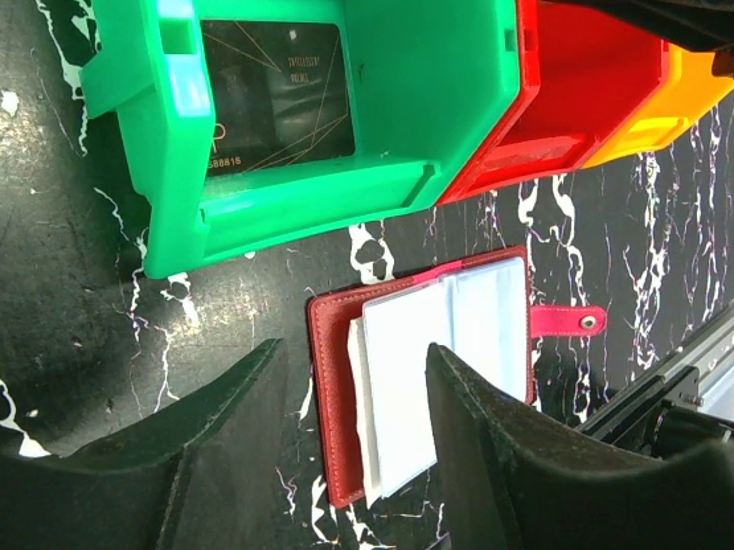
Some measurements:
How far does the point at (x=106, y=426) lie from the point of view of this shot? about 17.7cm
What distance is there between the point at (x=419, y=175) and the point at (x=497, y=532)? about 14.6cm
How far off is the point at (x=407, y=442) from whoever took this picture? about 24.9cm
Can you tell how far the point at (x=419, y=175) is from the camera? about 19.9cm
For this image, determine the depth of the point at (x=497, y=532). about 7.4cm
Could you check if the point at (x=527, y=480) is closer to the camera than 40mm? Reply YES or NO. NO
